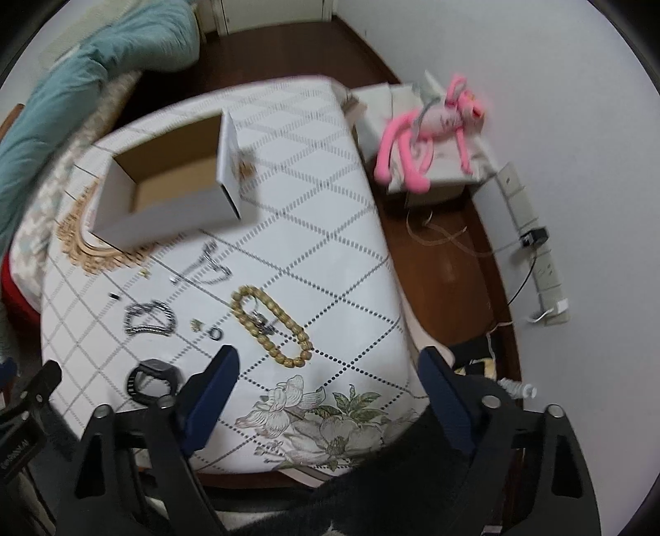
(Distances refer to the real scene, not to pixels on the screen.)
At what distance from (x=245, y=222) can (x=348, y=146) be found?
0.17 m

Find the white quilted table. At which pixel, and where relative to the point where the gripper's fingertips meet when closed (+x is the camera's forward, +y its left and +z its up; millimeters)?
[330, 230], offset (147, -1, 91)

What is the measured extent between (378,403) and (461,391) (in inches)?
7.16

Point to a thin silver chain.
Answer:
(204,264)

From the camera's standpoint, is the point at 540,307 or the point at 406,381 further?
the point at 540,307

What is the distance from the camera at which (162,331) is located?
0.782 ft

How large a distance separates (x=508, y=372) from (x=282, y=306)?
79.8cm

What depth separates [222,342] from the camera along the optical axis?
0.789 feet

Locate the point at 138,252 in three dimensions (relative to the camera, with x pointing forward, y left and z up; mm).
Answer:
(260, 243, 36)

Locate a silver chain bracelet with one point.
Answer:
(149, 318)

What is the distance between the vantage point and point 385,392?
234 mm

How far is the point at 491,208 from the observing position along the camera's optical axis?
0.65 metres

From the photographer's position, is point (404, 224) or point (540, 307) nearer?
point (540, 307)

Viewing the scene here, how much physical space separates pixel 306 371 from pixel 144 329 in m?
0.20

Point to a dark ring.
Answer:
(215, 333)

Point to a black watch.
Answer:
(153, 381)

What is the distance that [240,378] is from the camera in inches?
9.16

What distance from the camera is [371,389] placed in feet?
0.77

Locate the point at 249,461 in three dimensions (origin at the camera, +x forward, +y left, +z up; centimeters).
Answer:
(20.8, 8.2, -19.0)

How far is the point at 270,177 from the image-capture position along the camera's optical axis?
0.29 meters

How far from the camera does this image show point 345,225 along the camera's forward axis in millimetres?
278

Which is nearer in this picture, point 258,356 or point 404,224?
point 258,356

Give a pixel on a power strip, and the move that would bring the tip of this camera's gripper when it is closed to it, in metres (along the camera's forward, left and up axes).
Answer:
[546,272], offset (0.343, -0.558, 0.057)
